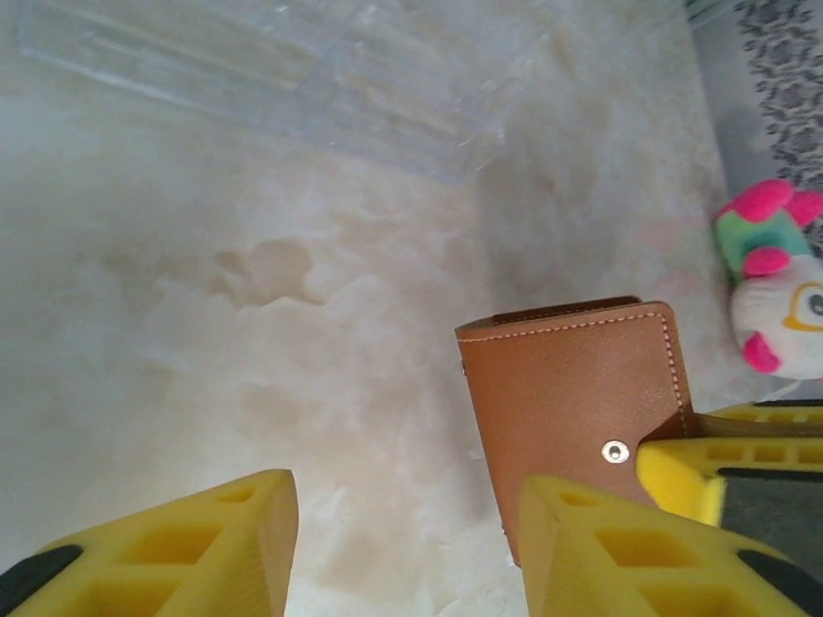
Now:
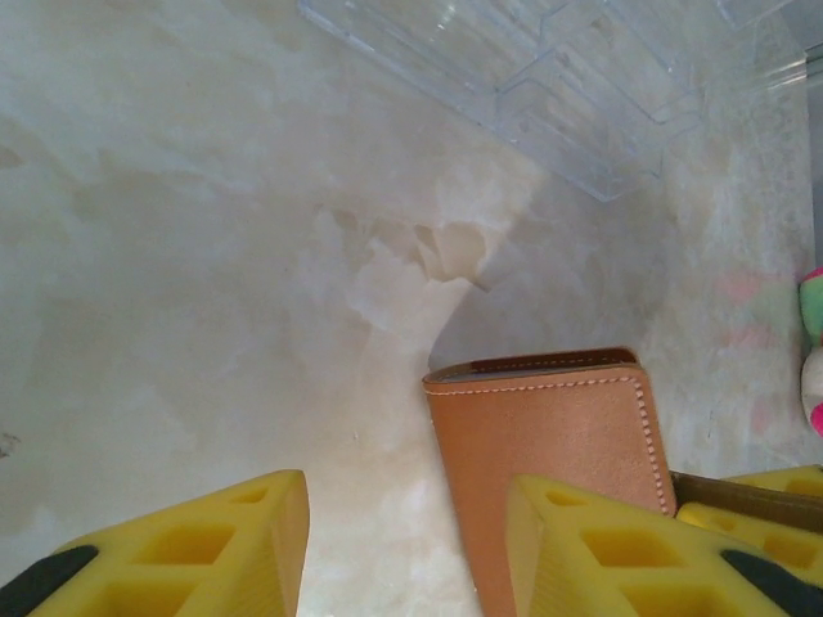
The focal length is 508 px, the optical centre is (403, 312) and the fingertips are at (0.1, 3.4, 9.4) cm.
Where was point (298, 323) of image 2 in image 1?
[72, 386]
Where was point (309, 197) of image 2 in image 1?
[65, 251]
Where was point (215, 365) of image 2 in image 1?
out of view
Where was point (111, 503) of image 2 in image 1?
out of view
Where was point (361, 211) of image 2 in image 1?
[140, 252]
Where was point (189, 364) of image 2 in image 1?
out of view
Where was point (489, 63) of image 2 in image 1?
[286, 68]
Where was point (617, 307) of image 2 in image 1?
[493, 289]
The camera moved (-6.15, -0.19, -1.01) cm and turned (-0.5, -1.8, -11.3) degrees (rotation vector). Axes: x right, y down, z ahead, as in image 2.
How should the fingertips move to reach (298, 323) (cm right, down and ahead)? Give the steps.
In image 1: (72, 386)
Lens distortion: small
With the camera's turn undone = (72, 386) rotated by (0.5, 1.8, 11.3) degrees = (87, 317)
Shift in x = 87 - 298 = -211 px
Pixels from centre = 87 - 403 = -316 px
Depth = (focal length × move right - pixels from centre × move ahead) / shift = (508 × (-6.15) - (-316) × (-1.01)) / (-211) = (-3124.2 - 319.16) / (-211) = -3443.36 / (-211) = 16.3 cm
Right of the camera = (x - centre x) × depth / focal length = (298 - 403) × 16.3 / 508 = -3.4 cm
Down from the camera = (y - centre y) × depth / focal length = (323 - 312) × 16.3 / 508 = 0.4 cm
Offset = (right, down, depth) - fingertips = (-3.4, 0.4, 16.3) - (0.1, 3.4, 9.4) = (-3.5, -3.0, 6.9) cm
Between the fingers? no
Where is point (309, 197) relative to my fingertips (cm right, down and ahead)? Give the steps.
In image 1: (65, 251)
Lens distortion: small
With the camera's turn undone = (65, 251) rotated by (0.5, 1.8, 11.3) degrees = (105, 185)
Shift in x = 105 - 309 = -204 px
Pixels from centre = 105 - 403 = -298 px
Depth = (focal length × move right - pixels from centre × move ahead) / shift = (508 × (-6.15) - (-298) × (-1.01)) / (-204) = (-3124.2 - 300.98) / (-204) = -3425.18 / (-204) = 16.8 cm
Right of the camera = (x - centre x) × depth / focal length = (309 - 403) × 16.8 / 508 = -3.1 cm
Down from the camera = (y - centre y) × depth / focal length = (197 - 312) × 16.8 / 508 = -3.8 cm
Offset = (right, down, depth) - fingertips = (-3.1, -3.8, 16.8) - (0.1, 3.4, 9.4) = (-3.2, -7.2, 7.4) cm
Between the fingers? no
